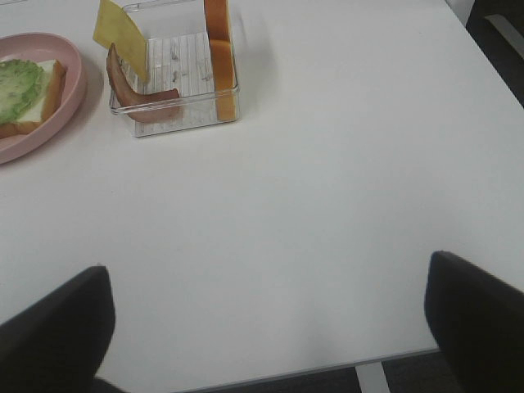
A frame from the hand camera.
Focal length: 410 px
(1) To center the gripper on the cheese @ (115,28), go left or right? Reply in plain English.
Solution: Left.
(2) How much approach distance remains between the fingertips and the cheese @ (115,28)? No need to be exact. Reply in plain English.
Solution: Approx. 40 cm.
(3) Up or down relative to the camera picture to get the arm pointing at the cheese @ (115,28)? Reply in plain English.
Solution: Nudge it up.
